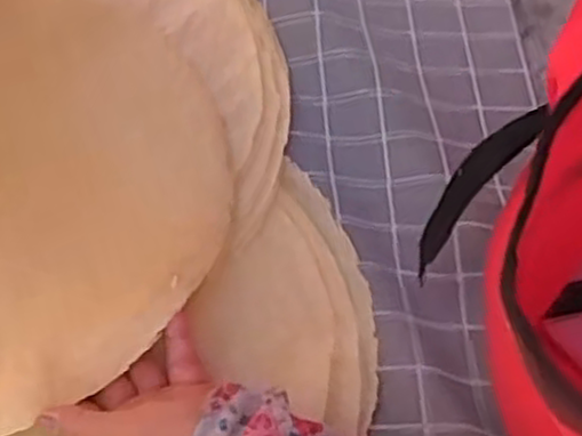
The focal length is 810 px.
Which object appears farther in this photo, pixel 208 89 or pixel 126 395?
pixel 208 89

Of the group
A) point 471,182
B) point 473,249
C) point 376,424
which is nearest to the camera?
point 471,182

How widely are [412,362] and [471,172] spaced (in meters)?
0.13

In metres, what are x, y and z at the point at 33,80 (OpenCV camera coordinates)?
(-0.187, -0.101, 0.572)

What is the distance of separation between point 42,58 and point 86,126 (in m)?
0.07

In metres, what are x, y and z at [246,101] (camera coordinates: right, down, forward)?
(-0.033, -0.086, 0.601)

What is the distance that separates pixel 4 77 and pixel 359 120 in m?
0.26

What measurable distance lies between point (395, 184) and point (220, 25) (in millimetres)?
177

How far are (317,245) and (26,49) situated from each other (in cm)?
26.0

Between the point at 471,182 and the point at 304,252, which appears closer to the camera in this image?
the point at 471,182

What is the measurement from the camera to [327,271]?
53.0 centimetres

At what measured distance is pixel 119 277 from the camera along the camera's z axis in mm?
475

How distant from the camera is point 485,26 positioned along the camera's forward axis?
66.5 cm

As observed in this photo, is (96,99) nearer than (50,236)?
No

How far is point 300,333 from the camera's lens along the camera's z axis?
0.51 meters

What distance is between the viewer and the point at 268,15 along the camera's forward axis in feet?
2.10

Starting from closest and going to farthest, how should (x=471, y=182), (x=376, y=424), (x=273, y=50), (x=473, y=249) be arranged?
(x=471, y=182) < (x=376, y=424) < (x=473, y=249) < (x=273, y=50)

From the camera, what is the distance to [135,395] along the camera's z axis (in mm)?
455

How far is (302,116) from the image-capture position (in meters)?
0.60

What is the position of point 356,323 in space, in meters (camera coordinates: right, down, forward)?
(0.039, 0.065, 0.515)

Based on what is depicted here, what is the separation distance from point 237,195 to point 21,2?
23.5 cm

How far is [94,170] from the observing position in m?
0.53

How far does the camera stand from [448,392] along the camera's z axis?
50.7 cm
